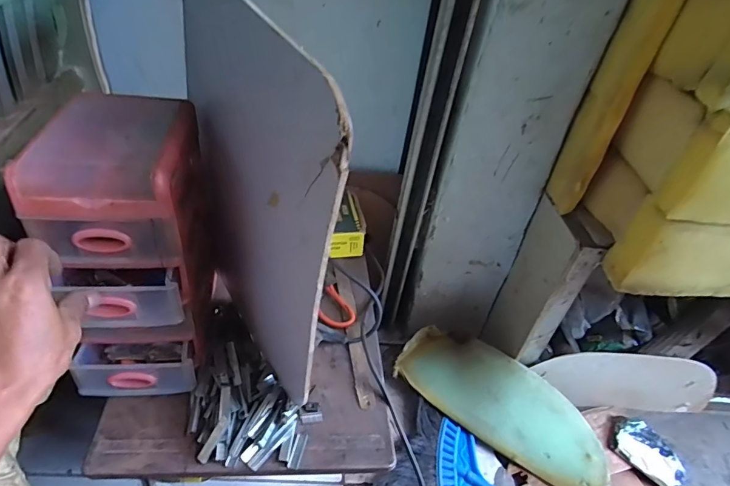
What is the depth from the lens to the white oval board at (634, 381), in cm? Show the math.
Edge pixels: (533, 371), (717, 377)
Real size across the line of sight: about 36.1 cm
Size in the image = sqrt((717 - 533)^2 + (377 - 371)^2) = 184 px
Focal length: about 440 px
Depth = focal length * real size / size in the image = 440 * 36.1 / 184 = 86.3 cm
